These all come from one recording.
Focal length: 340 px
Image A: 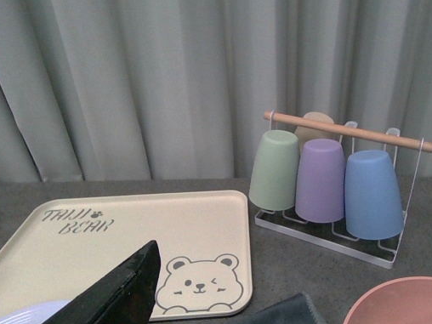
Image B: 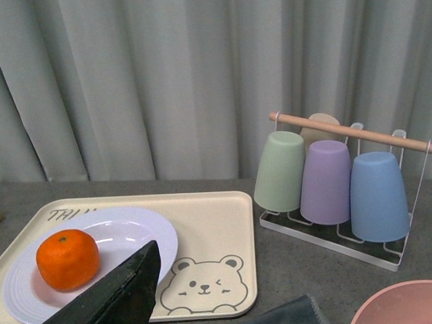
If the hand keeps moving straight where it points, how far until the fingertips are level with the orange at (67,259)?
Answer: Something like 24.1 cm.
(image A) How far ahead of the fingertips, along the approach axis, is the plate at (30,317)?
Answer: 17.5 cm or so.
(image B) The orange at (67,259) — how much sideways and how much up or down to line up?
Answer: Just 26.3 cm left and 24.3 cm down.
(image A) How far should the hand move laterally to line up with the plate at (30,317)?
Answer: Close to 27.9 cm left.
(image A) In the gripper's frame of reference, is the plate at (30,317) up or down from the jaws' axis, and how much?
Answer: 26.9 cm down.
